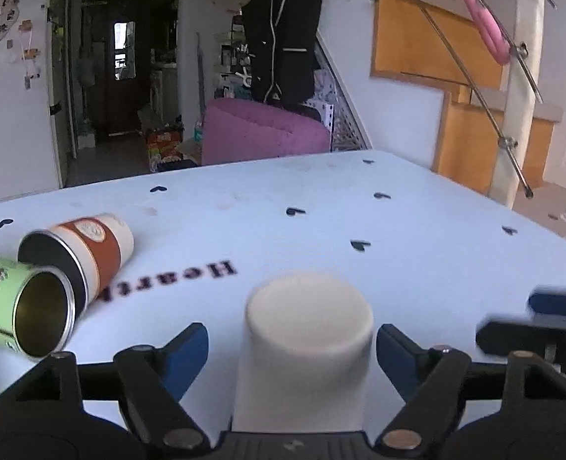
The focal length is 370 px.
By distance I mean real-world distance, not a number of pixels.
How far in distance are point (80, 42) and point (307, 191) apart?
417.3 centimetres

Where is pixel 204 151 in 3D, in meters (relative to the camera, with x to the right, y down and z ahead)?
(-0.330, -0.330, 1.523)

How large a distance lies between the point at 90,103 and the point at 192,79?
193.3 cm

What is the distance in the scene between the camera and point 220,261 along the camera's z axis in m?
0.38

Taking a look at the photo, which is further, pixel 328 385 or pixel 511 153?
pixel 511 153

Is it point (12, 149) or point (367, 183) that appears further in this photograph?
point (12, 149)

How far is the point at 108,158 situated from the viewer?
126.34 inches

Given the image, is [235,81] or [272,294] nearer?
[272,294]

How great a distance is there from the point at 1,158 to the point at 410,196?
281.5 cm

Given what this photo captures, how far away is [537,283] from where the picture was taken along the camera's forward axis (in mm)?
362

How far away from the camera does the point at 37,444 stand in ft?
0.16

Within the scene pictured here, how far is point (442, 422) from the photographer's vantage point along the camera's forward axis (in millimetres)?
62

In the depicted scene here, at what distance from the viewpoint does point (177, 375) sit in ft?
0.35

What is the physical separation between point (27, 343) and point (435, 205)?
22.13 inches

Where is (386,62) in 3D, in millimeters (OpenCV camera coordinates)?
(246, -406, 808)

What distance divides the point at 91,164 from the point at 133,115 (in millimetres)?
1207

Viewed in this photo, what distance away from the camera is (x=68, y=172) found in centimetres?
289.9

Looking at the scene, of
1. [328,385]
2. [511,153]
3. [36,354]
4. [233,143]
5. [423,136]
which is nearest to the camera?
[328,385]

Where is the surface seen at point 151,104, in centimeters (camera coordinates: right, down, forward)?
(-151.4, -145.6, 392.5)

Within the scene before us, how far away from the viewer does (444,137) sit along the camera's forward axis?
0.68m

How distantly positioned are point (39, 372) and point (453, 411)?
0.328 ft

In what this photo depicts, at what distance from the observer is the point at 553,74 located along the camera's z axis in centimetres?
85.2

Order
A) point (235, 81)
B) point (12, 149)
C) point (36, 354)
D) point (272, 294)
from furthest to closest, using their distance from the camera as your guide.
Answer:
point (12, 149) → point (235, 81) → point (36, 354) → point (272, 294)
